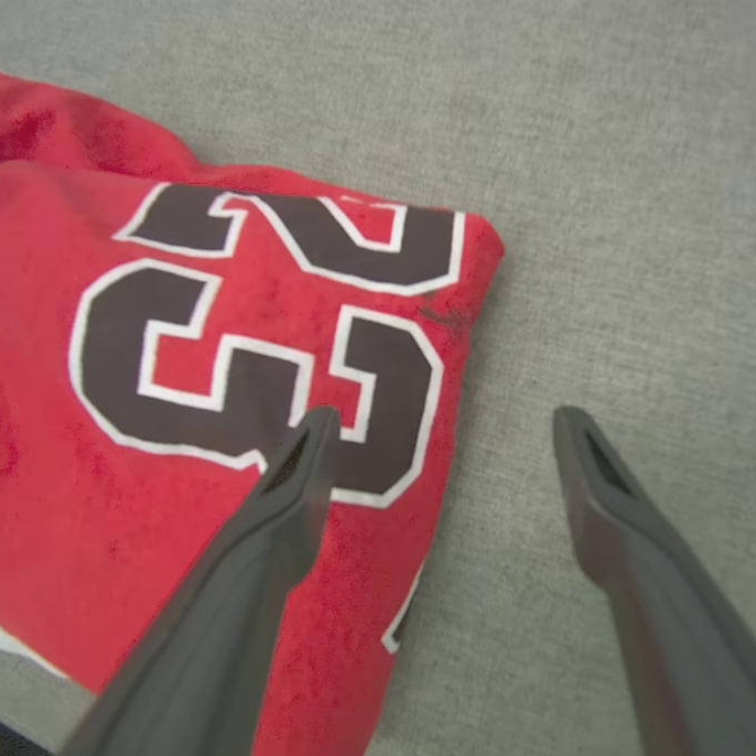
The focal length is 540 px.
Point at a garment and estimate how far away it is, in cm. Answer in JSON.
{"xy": [63, 312], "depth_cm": 12.0}
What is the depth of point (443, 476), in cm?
13.3
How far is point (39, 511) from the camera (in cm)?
13.3
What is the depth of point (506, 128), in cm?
16.7
